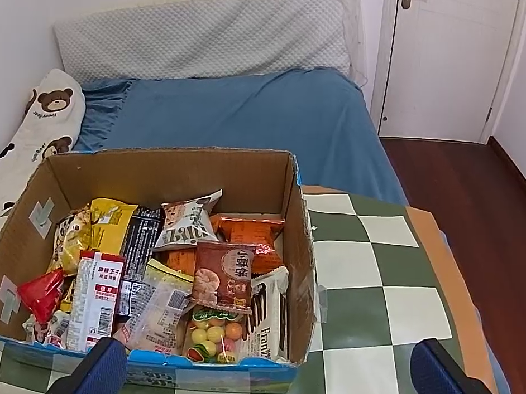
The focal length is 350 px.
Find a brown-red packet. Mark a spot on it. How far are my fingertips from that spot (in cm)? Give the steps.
Where the fingertips would meet: pixel (270, 335), depth ≈ 12.9 cm
Brown-red packet: pixel (221, 285), depth ≈ 32.8 cm
Forward = object depth - fingertip depth = 32.8 - 12.9 = 19.9 cm
Right of the fingertips ≈ -4.5 cm
Down from the fingertips ≈ 0.6 cm
Distance = √(forward² + right² + down²) = √(19.9² + (-4.5)² + 0.6²) = 20.4 cm
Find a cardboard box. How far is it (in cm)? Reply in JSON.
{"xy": [258, 182], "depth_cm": 42.2}
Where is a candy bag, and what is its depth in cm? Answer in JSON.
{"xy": [258, 232], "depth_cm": 39.0}
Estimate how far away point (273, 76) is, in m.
1.450
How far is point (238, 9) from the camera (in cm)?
130.0
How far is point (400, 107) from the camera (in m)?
1.763
